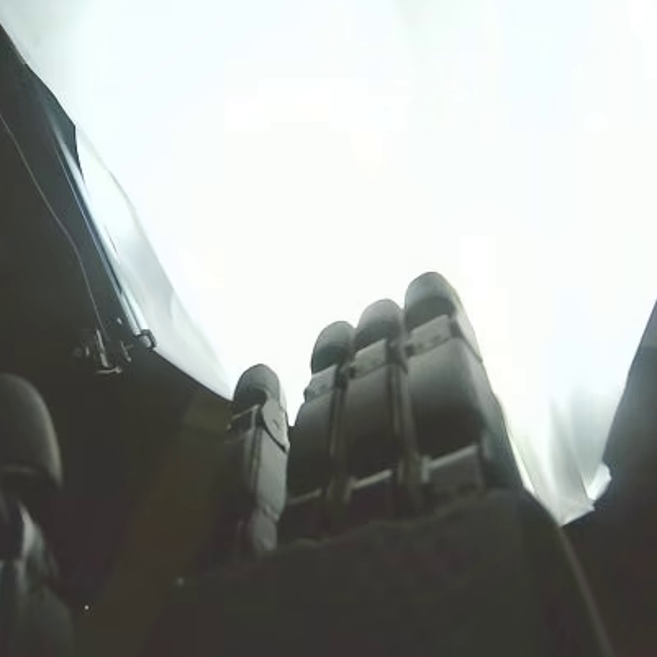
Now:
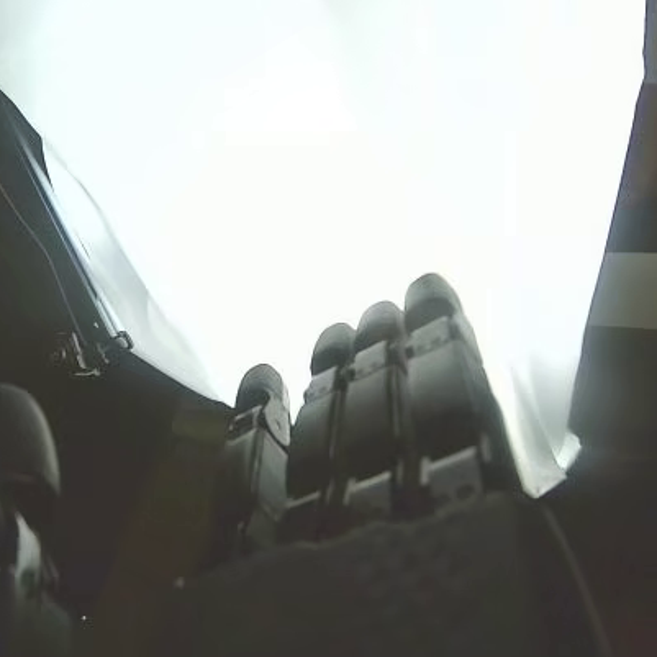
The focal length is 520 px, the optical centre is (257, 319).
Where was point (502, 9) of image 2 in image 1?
[583, 19]
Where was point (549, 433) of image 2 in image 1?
[581, 462]
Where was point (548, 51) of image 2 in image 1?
[627, 68]
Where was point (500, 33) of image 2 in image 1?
[578, 46]
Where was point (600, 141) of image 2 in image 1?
out of view
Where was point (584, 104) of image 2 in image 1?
out of view
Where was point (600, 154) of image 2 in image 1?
out of view
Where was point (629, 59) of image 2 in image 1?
out of view
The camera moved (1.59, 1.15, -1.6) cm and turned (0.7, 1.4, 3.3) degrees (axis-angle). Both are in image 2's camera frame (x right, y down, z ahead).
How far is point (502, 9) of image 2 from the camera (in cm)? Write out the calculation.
In image 1: (583, 19)
Lens distortion: too large to triangulate
Estimated depth ≈ 26.9 cm
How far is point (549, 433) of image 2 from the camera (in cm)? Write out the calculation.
In image 1: (581, 462)
Lens distortion: too large to triangulate
Estimated depth ≈ 48.9 cm
